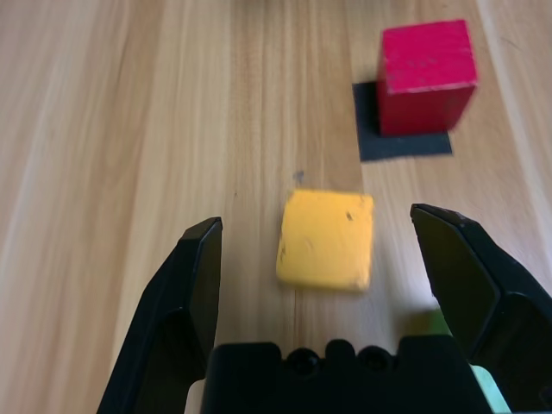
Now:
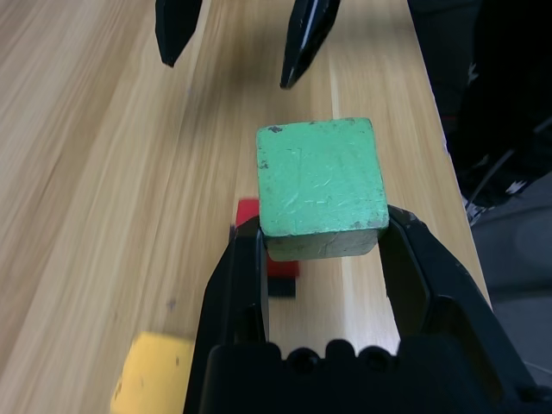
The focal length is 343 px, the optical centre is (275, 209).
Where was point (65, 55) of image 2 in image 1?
out of view
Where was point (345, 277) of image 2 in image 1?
[515, 124]
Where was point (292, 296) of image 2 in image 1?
[448, 152]
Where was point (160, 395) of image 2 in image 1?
[335, 256]
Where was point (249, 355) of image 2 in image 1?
on the gripper
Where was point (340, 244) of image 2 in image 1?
moved
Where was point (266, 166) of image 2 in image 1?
moved
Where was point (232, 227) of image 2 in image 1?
[355, 84]
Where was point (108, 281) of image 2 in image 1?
[217, 160]
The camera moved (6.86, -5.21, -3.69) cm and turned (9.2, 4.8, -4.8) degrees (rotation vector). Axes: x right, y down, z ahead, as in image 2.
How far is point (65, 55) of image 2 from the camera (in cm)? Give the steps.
Match in image 1: out of view, so can't triangulate
Estimated depth ≈ 36.6 cm
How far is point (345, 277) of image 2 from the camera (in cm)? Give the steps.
Match in image 1: (515, 124)
Lens distortion: small
Corrected for the turn = (515, 124) rotated by (-9.2, -4.8, 4.8) degrees = (474, 201)
Disparity in x = 474 - 345 = 129 px
Pixels from centre = 474 - 275 = 199 px
Depth = (focal length * move right - pixels from centre * move ahead) / disparity = (343 * 6.86 - 199 * (-3.69)) / 129 = (2352.98 - (-734.31)) / 129 = 3087.29 / 129 = 23.9 cm
